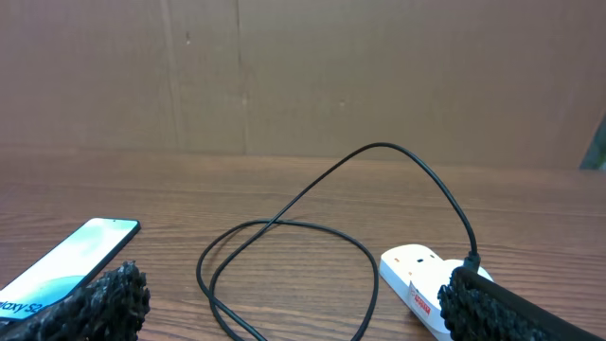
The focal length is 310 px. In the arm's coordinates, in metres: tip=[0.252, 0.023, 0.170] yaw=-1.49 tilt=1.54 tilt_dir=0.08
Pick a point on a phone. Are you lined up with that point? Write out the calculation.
Phone: pixel (70, 265)
Going straight down, the gripper lands: below the image
Offset right in the image: about -0.259 m
Offset up in the image: about 0.187 m
Image right, in the arm's axes = (cos(yaw), sin(yaw)) = (cos(-1.49), sin(-1.49)) = (0.081, -0.997)
Image up, in the arm's axes = (-sin(yaw), cos(yaw)) = (0.997, 0.081)
Move = offset right * image right + offset up * image up = -0.259 * (0.081, -0.997) + 0.187 * (0.997, 0.081) = (0.165, 0.273) m
Target = tip + move = (0.252, 0.023) + (0.165, 0.273) = (0.417, 0.296) m
Distance to move = sqrt(0.165^2 + 0.273^2) = 0.319 m
Lined up (within 0.02 m)? 0.319 >= 0.02, so no
